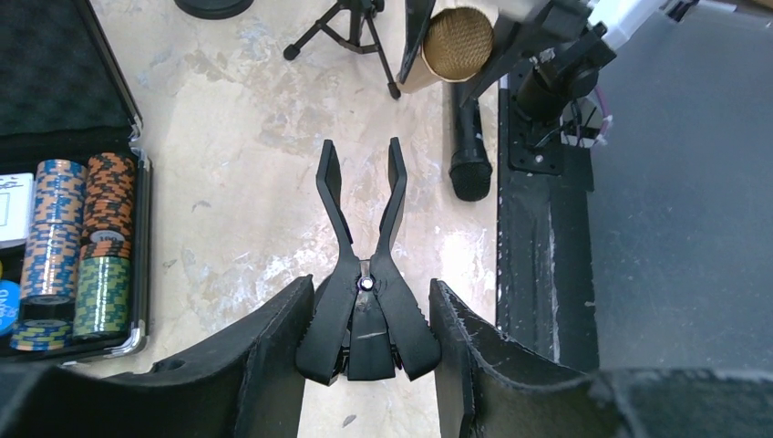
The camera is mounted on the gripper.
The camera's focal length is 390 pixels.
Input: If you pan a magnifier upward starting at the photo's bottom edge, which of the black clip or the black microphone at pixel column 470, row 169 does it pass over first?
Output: The black clip
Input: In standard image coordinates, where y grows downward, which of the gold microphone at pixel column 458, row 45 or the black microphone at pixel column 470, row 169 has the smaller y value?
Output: The gold microphone
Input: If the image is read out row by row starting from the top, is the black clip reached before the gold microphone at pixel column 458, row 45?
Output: No
